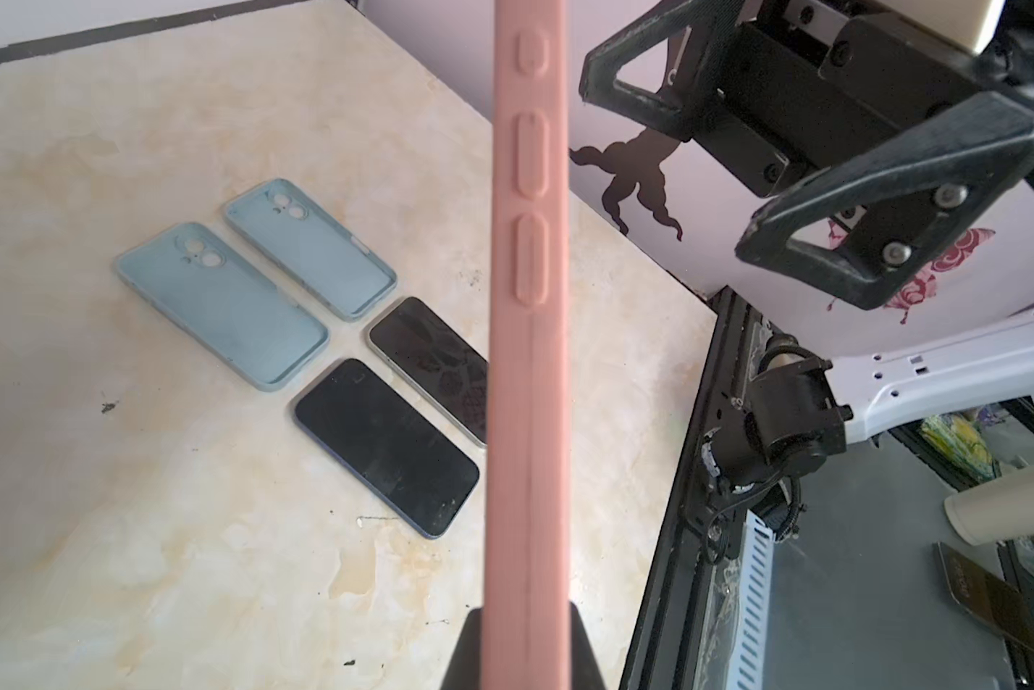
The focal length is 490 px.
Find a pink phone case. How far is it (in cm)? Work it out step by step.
Position in the image: (525, 646)
Edges: (489, 378), (567, 378)
Apparent size = 567 − 489 = 78 px
Actual size ≈ 1.0 cm
Distance = focal length × actual size / apparent size = 490 × 1.0 / 78 = 6.3 cm
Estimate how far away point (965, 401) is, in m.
0.402
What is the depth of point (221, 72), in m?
0.526
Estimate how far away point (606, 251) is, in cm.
68.0
